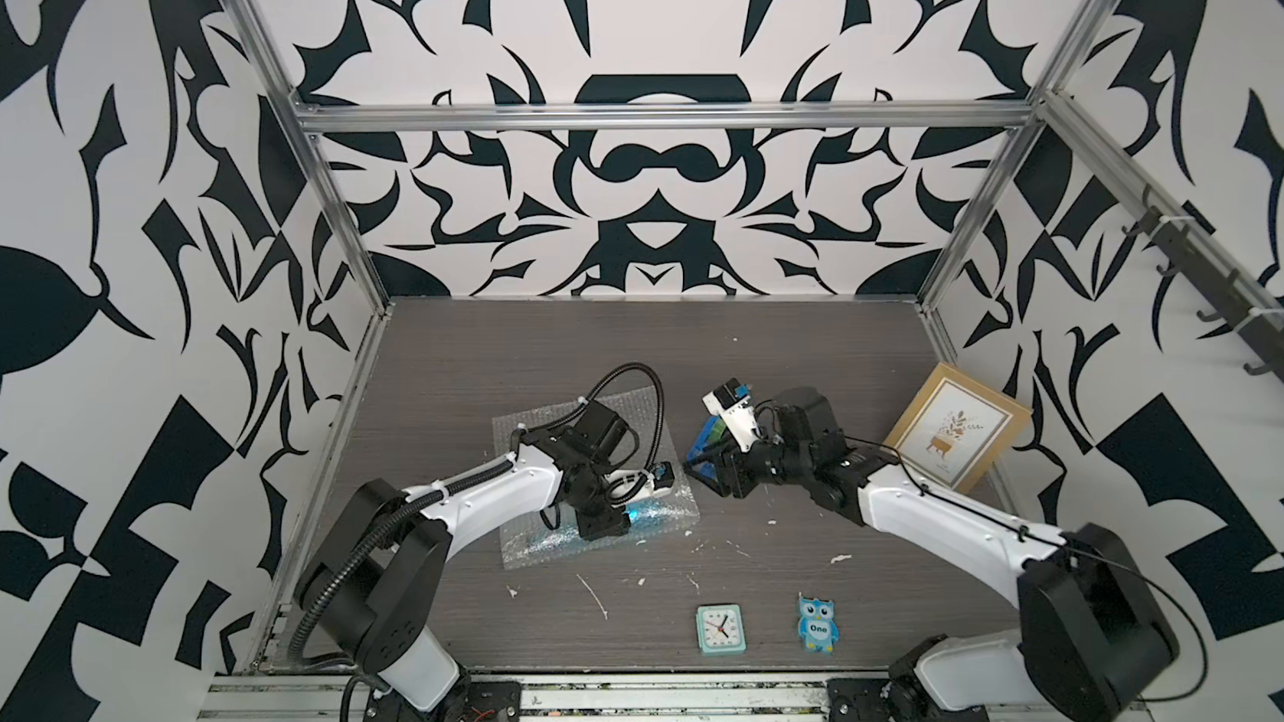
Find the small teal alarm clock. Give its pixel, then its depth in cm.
(720, 624), 80.7 cm
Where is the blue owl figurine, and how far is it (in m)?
(818, 626), 0.811 m
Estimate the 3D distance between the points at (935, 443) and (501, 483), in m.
0.729
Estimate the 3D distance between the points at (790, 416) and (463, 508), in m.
0.386
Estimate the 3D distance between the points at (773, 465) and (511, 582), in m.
0.427
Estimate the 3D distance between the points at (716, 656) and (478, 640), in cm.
33.3
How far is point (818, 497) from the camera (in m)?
0.658
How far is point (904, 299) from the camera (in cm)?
126.2
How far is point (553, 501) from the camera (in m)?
0.638
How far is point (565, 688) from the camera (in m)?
0.781
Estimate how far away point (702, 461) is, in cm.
77.9
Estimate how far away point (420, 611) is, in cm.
46.6
